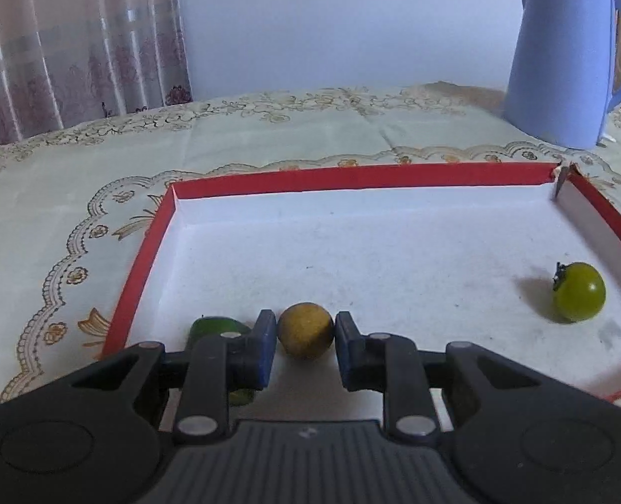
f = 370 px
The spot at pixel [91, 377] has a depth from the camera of 0.077 m.
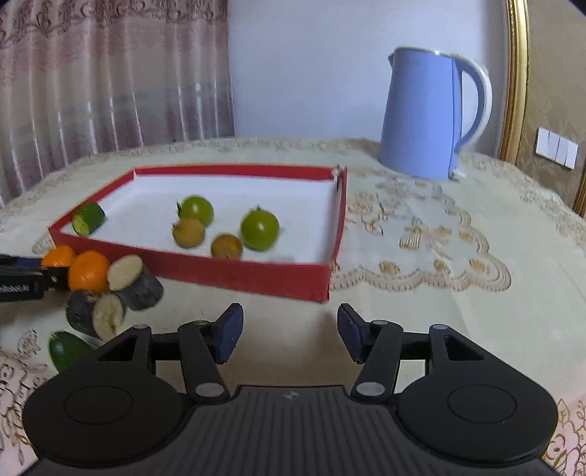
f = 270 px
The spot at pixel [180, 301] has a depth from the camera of 0.195 m.
